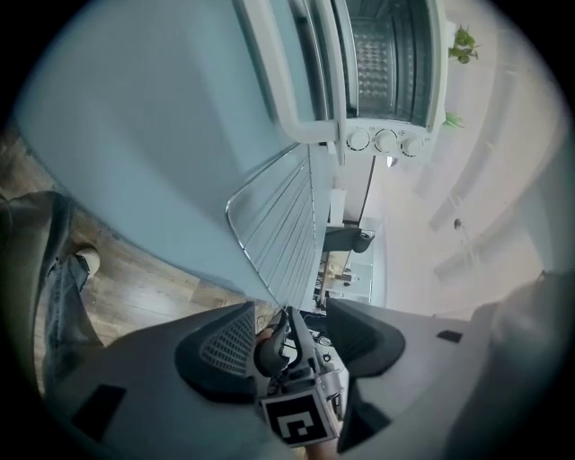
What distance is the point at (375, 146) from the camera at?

24 cm

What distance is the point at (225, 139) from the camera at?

7 cm

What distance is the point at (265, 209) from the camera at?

12 cm

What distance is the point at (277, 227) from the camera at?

15 cm

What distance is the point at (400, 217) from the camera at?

309 cm

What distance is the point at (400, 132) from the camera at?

19 cm

